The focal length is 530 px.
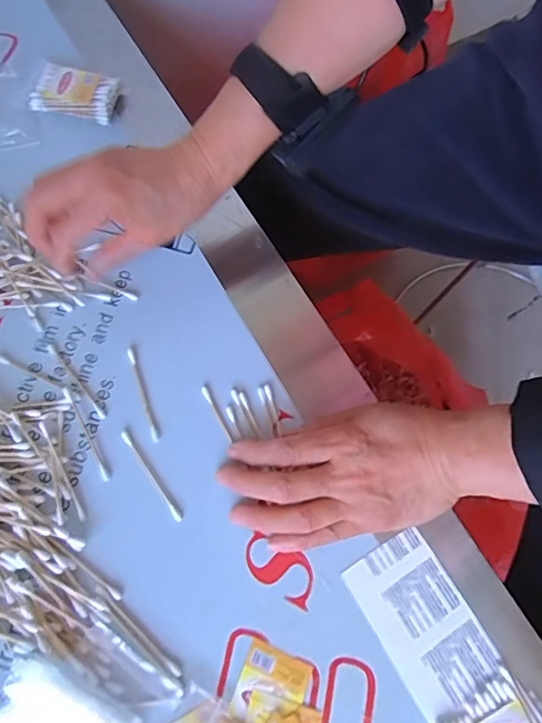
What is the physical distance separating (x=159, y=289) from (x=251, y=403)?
118 millimetres

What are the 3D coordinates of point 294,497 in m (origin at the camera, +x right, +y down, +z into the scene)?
(0.014, 0.082, 0.351)

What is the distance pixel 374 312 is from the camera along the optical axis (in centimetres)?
67.6

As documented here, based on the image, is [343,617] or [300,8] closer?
[300,8]

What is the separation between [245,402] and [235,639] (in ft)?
0.48

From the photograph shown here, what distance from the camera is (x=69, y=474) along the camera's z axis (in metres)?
0.37

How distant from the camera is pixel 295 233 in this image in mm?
585

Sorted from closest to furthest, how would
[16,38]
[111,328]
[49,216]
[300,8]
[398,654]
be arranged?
[300,8]
[49,216]
[398,654]
[111,328]
[16,38]

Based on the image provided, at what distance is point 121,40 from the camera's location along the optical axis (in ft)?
1.62

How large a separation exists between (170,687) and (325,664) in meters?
0.10

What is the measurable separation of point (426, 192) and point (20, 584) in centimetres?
45.2

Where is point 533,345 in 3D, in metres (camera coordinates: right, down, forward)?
(0.453, -0.037, 0.940)

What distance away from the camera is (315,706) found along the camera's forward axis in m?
0.35

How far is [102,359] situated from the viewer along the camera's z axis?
1.297ft

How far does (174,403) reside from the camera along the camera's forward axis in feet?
1.28

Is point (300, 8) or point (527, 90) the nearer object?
point (300, 8)

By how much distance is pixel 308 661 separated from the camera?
1.170ft

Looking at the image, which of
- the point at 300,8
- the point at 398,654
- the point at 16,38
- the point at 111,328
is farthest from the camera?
the point at 16,38

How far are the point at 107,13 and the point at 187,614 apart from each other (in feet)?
1.88

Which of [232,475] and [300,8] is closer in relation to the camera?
[300,8]

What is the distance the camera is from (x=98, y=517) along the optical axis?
1.202ft

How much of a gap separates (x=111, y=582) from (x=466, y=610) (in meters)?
0.23

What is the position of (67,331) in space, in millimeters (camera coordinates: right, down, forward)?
(-158, -26, 400)
